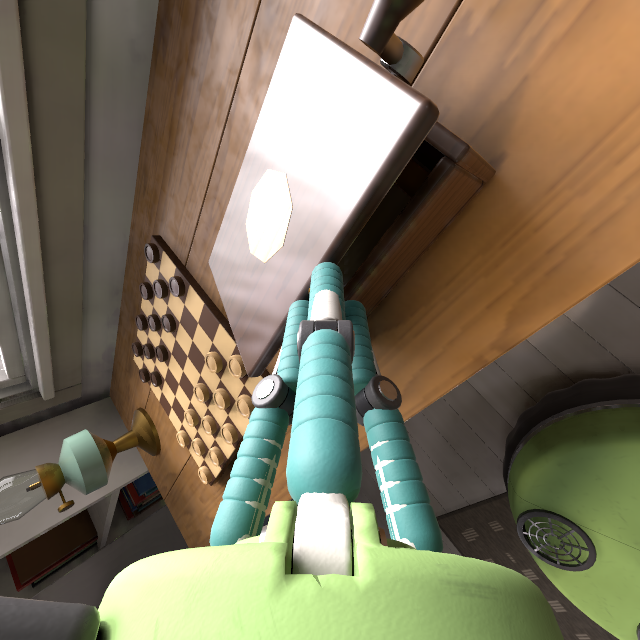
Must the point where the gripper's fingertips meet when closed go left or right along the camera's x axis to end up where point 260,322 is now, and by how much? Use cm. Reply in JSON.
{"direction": "left", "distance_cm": 3.8}

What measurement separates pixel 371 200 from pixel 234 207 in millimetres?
120

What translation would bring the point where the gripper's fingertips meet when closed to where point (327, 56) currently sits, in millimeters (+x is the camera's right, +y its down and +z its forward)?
(0, -110, -7)

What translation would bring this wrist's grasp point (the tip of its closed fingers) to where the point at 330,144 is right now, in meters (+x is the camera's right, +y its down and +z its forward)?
(0.001, -0.072, -0.008)

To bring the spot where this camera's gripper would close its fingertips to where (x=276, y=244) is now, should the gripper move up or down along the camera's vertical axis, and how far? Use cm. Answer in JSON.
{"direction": "up", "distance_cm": 3.8}

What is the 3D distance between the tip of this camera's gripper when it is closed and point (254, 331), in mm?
64

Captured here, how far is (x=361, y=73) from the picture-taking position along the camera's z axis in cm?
11.1

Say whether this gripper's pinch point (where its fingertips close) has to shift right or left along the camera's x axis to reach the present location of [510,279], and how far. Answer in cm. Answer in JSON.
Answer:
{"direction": "right", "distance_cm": 11.5}

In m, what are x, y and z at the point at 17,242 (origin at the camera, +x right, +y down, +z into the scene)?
(-0.471, -0.121, 0.459)

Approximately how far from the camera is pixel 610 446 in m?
0.55

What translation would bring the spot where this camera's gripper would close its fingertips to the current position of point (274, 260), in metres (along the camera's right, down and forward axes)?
(-0.028, -0.030, 0.027)

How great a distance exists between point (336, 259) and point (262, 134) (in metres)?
0.10

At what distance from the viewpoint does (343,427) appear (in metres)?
0.06

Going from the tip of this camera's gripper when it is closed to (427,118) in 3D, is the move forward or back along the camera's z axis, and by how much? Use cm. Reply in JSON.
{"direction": "back", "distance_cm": 3.8}

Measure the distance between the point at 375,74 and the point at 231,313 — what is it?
0.15 meters

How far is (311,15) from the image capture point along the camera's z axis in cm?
22.2

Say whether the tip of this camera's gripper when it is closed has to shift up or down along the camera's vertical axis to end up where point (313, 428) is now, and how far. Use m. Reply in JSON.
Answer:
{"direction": "down", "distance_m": 0.023}

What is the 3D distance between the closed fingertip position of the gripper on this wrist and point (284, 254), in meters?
0.04

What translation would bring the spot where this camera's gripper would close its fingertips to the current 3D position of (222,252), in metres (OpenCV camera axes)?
(-0.075, -0.047, 0.083)

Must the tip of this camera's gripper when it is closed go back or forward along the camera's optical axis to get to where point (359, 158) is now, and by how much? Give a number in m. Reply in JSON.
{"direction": "back", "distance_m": 0.020}
